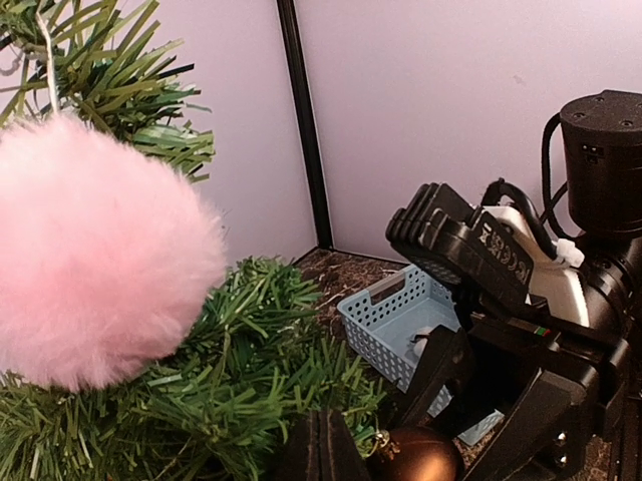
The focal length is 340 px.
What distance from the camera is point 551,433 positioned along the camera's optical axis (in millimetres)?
89

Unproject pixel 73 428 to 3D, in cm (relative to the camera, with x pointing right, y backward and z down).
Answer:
(-8.4, -8.8, 6.6)

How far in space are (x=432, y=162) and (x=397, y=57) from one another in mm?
237

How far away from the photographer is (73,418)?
9.0cm

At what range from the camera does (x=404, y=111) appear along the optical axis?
26.89 inches

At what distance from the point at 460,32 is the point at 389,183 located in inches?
14.99

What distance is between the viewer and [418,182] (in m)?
0.736

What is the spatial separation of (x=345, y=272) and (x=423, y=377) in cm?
62.1

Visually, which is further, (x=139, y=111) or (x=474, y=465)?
(x=474, y=465)

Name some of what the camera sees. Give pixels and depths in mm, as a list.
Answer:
- ball (415, 455): 112 mm
- pompom (95, 251): 45 mm

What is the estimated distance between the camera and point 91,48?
0.199 feet

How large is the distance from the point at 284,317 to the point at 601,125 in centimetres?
17.1

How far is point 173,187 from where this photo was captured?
61 mm

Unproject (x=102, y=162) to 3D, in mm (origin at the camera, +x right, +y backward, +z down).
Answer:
(-36, -51, -14)

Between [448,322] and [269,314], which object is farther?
[448,322]

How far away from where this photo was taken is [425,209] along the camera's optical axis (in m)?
0.103

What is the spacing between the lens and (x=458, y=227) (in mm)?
95

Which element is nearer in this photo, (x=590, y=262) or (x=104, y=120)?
(x=104, y=120)
